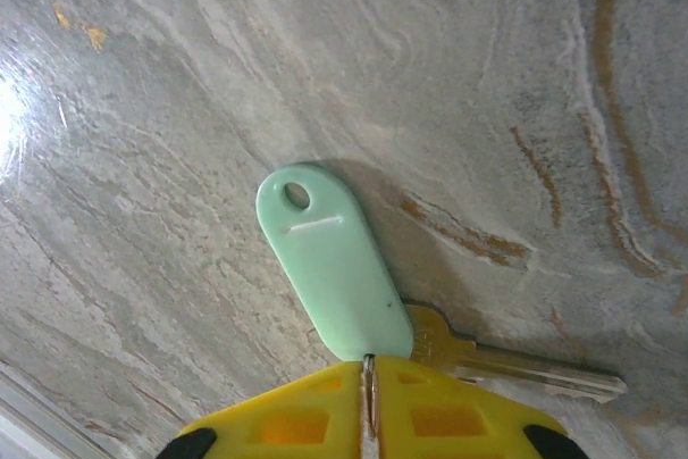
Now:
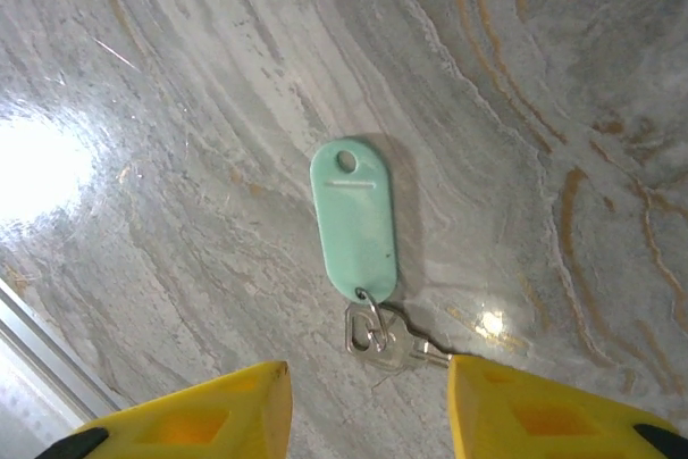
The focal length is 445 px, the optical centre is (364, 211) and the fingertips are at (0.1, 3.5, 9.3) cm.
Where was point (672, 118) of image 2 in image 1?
out of view
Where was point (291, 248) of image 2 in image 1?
[166, 132]
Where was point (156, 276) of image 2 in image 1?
[2, 202]
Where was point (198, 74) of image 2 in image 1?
out of view
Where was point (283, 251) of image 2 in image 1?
[156, 139]
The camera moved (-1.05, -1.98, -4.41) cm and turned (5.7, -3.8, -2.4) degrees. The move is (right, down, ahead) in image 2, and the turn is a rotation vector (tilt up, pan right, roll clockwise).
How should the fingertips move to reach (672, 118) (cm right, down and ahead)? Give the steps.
Same point in image 1: out of view, so can't triangulate
Depth ≈ 8.3 cm
Right of the camera = (x - centre x) × depth / focal length = (672 - 364) × 8.3 / 445 = 5.7 cm
Down from the camera = (y - centre y) × depth / focal length = (118 - 211) × 8.3 / 445 = -1.7 cm
Offset = (right, down, depth) - fingertips = (5.7, -1.7, 8.3) - (0.1, 3.5, 9.3) = (5.6, -5.2, -1.0) cm
Between the fingers? no
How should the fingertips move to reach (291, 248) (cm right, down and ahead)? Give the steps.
Same point in image 1: (166, 132)
Lens distortion: small
With the camera's turn undone = (166, 132) rotated by (-5.7, 3.8, 2.4) degrees = (205, 171)
Disparity in x = 205 - 291 = -86 px
Pixels from centre = 205 - 364 = -159 px
Depth = (focal length × move right - pixels from centre × move ahead) / disparity = (445 × (-1.05) - (-159) × (-4.41)) / (-86) = (-467.25 - 701.19) / (-86) = -1168.44 / (-86) = 13.6 cm
Right of the camera = (x - centre x) × depth / focal length = (291 - 364) × 13.6 / 445 = -2.2 cm
Down from the camera = (y - centre y) × depth / focal length = (248 - 211) × 13.6 / 445 = 1.1 cm
Offset = (right, down, depth) - fingertips = (-2.2, 1.1, 13.6) - (0.1, 3.5, 9.3) = (-2.3, -2.4, 4.3) cm
Between the fingers? no
